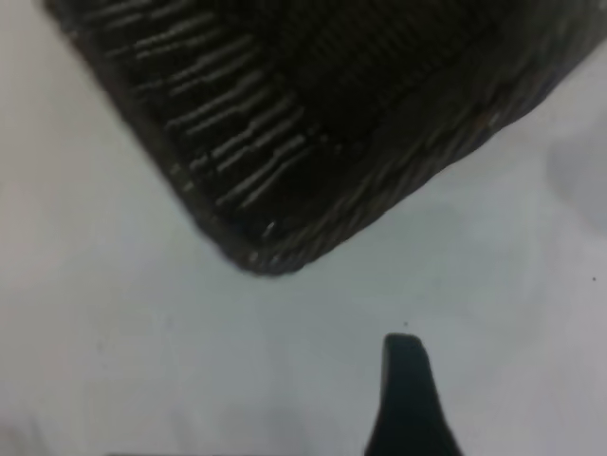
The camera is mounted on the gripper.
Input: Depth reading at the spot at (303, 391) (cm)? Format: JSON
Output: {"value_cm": 39.5}
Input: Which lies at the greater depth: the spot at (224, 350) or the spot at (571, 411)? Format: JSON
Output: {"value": "spot at (224, 350)"}
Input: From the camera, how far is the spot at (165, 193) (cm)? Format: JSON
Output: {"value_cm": 40.8}
